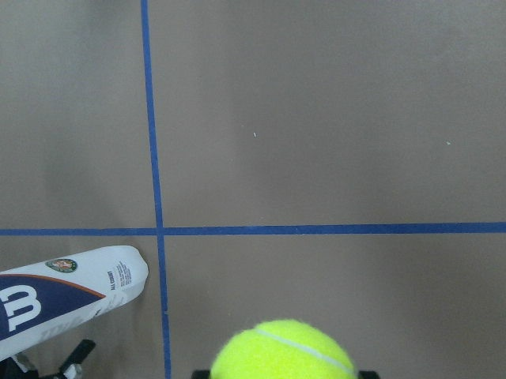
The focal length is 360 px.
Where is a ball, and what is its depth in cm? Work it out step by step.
Position in the image: (281, 349)
Opposite edges: (222, 349), (342, 349)
Apparent span = 342 - 222 = 120 px
Physical span ≈ 5.1 cm
Depth = focal length * physical span / apparent span = 360 * 5.1 / 120 = 15.3 cm
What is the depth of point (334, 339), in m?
0.40
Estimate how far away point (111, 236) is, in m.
0.51
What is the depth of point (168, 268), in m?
0.48
